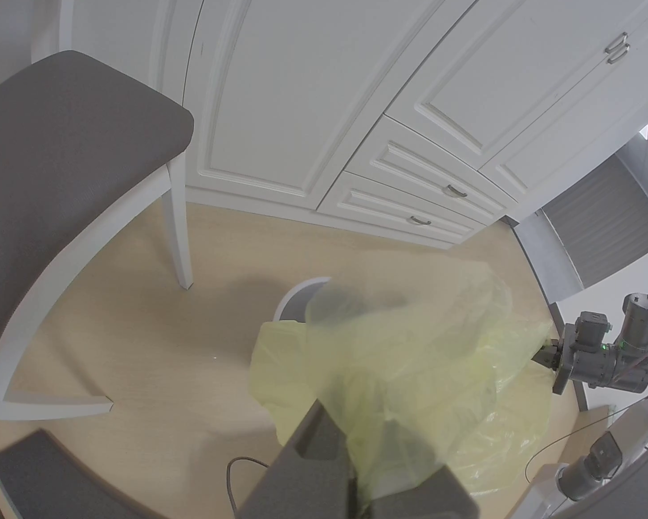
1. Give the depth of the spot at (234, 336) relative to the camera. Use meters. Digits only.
0.530
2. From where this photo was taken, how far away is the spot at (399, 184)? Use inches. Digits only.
25.5
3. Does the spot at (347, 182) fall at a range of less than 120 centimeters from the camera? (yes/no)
yes
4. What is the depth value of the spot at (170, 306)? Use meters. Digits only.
0.498
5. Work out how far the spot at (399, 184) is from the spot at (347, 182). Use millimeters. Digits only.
160
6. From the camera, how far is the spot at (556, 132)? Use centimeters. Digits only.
43.3
